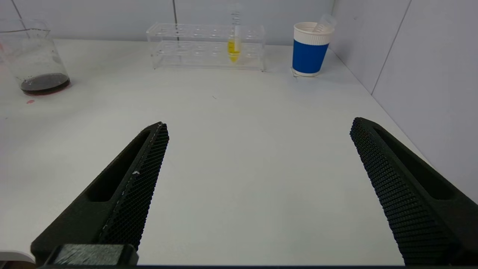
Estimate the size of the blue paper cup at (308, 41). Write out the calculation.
Real span ≈ 11.3 cm
Edge pixels: (298, 74), (315, 22)
Apparent span = √((315 − 298)² + (74 − 22)²) = 55 px
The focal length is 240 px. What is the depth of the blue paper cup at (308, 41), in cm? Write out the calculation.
Depth = focal length × real span ÷ apparent span = 240 × 11.3 ÷ 55 = 49.3 cm
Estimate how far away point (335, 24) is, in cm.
62.1
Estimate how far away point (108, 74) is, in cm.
48.5
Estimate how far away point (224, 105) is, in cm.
40.6
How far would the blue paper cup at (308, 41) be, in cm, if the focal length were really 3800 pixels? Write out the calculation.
Depth = focal length × real span ÷ apparent span = 3800 × 11.3 ÷ 55 = 780.7 cm
